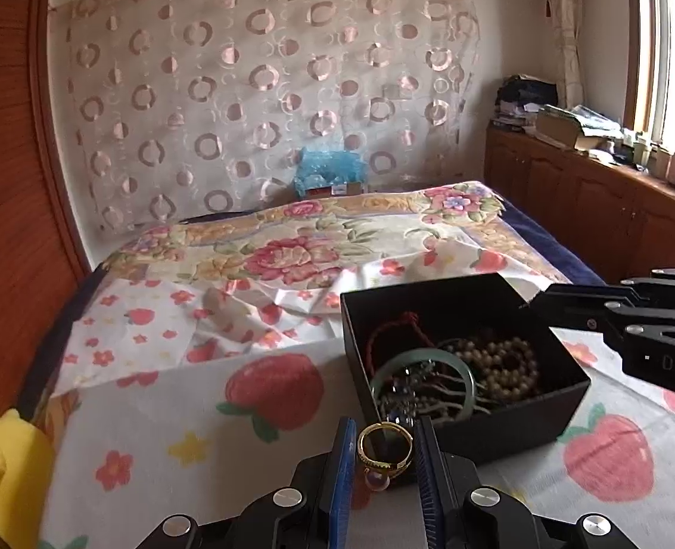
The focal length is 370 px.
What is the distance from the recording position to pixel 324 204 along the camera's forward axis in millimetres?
1341

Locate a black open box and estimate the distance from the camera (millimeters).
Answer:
[512,429], 170 millimeters

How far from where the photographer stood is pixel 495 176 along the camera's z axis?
80.49 inches

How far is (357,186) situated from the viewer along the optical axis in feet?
6.229

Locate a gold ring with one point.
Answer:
[383,448]

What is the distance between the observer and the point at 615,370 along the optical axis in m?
0.236

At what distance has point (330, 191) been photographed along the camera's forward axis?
1854 millimetres

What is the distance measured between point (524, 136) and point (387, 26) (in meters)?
0.953

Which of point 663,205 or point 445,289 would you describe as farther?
point 663,205

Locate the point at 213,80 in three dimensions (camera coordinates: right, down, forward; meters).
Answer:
(-0.660, -1.019, 1.639)

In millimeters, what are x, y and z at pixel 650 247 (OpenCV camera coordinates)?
(1174, -166, 1022)

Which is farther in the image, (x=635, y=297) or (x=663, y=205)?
(x=663, y=205)

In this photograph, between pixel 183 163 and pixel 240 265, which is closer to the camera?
pixel 240 265

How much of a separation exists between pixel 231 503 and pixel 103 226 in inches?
84.60

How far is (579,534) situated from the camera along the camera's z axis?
1.76 inches

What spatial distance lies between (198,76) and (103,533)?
1.967 meters

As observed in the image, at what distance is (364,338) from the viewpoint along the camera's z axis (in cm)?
27.3

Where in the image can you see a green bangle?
[467,369]

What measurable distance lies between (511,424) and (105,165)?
218.4cm

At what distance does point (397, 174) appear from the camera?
81.13 inches
